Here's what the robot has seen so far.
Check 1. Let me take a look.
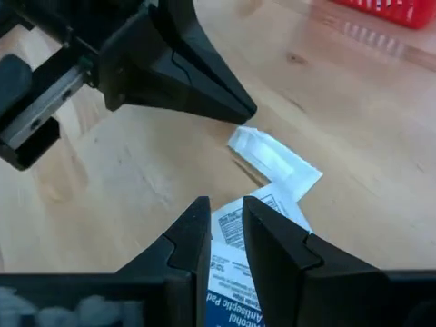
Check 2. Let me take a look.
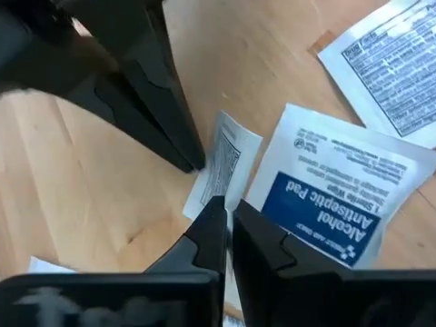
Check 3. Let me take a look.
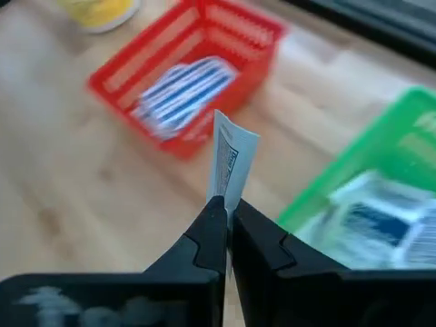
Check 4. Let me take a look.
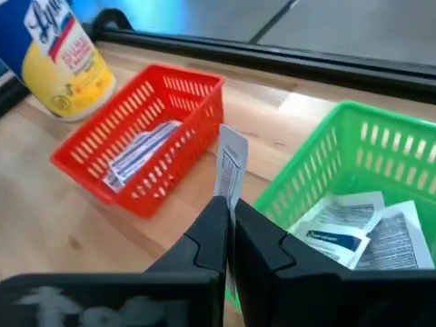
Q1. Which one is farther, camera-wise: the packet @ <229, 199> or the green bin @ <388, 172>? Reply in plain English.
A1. From the camera's viewpoint, the farther of the packet @ <229, 199> and the green bin @ <388, 172> is the green bin.

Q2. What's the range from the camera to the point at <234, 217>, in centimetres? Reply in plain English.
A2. Relative to the camera, the point at <234, 217> sits at a depth of 9.2 cm.

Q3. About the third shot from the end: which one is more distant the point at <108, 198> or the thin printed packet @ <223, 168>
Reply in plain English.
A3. Looking at the point at <108, 198> and the thin printed packet @ <223, 168>, the one further back is the point at <108, 198>.

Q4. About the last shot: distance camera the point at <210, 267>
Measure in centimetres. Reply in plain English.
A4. The camera sees the point at <210, 267> at a depth of 6.0 cm.

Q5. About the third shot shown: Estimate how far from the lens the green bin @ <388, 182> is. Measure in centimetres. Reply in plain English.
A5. From where the picture was taken, the green bin @ <388, 182> is about 22.3 cm away.

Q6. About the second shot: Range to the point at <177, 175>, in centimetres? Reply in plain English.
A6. The point at <177, 175> is at a depth of 14.0 cm.

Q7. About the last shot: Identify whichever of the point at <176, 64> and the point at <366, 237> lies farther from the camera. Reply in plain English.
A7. From the camera's viewpoint, the farther of the point at <176, 64> and the point at <366, 237> is the point at <176, 64>.

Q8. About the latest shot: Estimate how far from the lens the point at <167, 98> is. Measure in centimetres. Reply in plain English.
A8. The photo places the point at <167, 98> at a depth of 34.8 cm.

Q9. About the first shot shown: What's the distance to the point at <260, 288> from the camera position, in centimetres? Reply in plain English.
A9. The point at <260, 288> is at a depth of 9.3 cm.

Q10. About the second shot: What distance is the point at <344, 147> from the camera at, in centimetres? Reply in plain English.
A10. As far as I can tell, the point at <344, 147> is 10.5 cm from the camera.

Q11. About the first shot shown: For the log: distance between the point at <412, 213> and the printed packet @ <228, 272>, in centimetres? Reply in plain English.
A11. As the crow flies, the point at <412, 213> to the printed packet @ <228, 272> is 9.6 cm.

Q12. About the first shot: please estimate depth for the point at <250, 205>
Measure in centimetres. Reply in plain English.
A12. The point at <250, 205> is at a depth of 10.4 cm.

